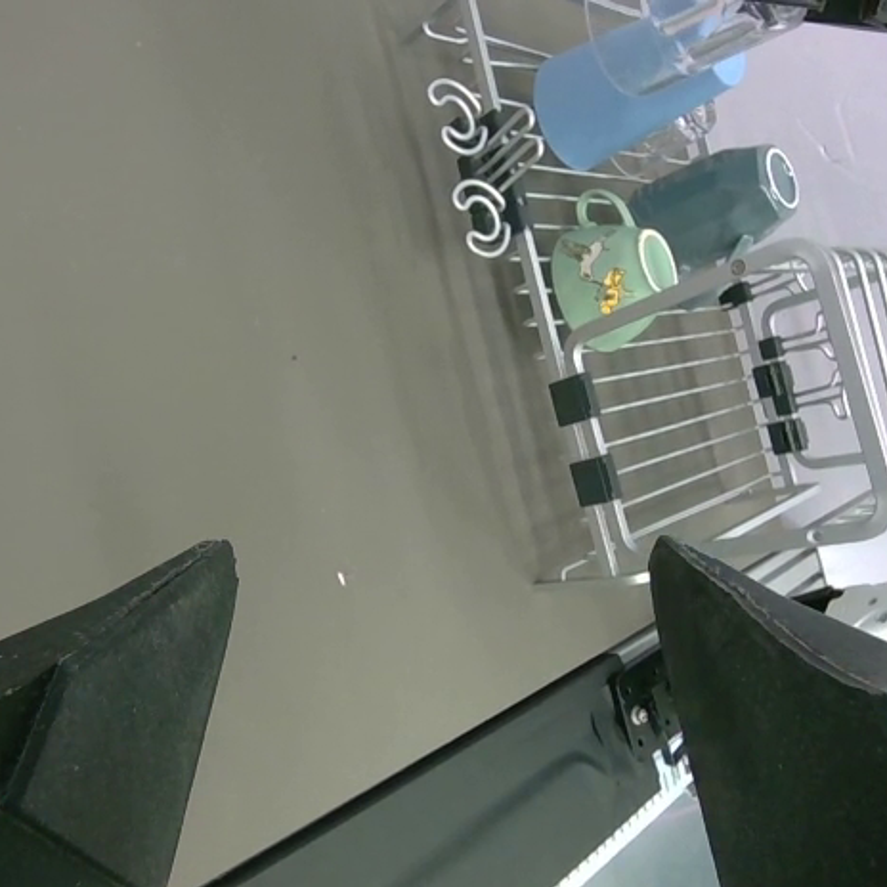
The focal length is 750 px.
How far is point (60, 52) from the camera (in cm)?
37.6
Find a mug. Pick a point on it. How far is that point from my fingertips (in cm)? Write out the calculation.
Where the fingertips would meet: at (440, 556), depth ≈ 14.9 cm
Mug: at (606, 266), depth ≈ 51.7 cm
Forward = object depth - fingertip depth = 51.7 - 14.9 = 36.8 cm
Right of the fingertips ≈ 11.7 cm
Down from the fingertips ≈ -15.3 cm
Straight-line distance = √(forward² + right² + down²) = √(36.8² + 11.7² + (-15.3)²) = 41.5 cm
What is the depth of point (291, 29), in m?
0.476
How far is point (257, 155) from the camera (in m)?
0.443
